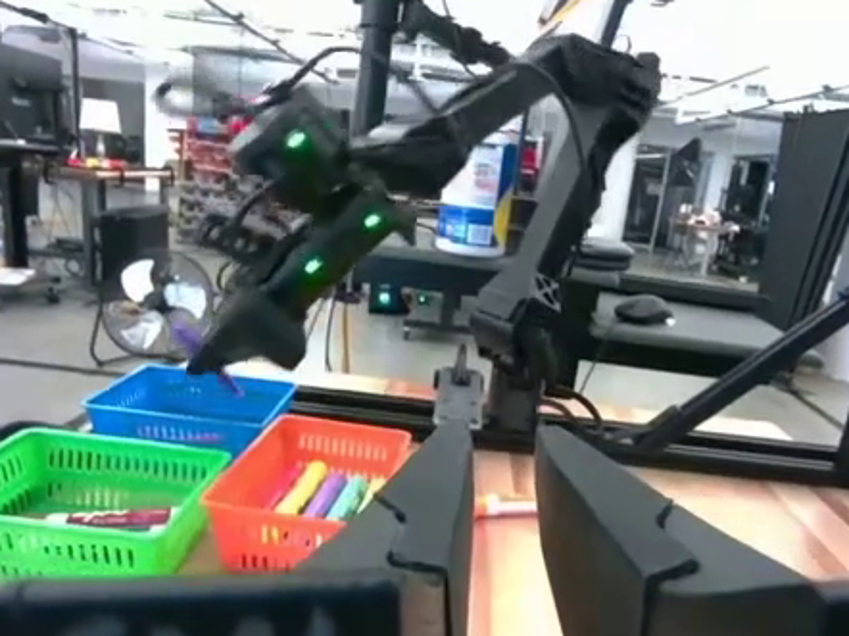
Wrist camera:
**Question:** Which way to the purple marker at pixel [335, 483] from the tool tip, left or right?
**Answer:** Left.

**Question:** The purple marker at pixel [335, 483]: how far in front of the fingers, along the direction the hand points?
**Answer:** Approximately 32.3 cm.

